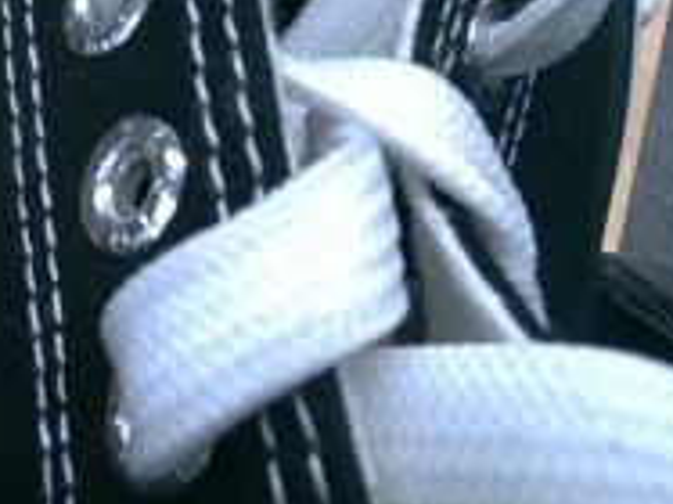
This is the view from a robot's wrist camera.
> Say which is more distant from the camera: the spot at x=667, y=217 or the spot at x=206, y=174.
the spot at x=667, y=217
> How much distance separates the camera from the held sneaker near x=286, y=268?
~5.6 centimeters
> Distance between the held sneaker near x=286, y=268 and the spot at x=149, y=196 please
~1.3 centimeters
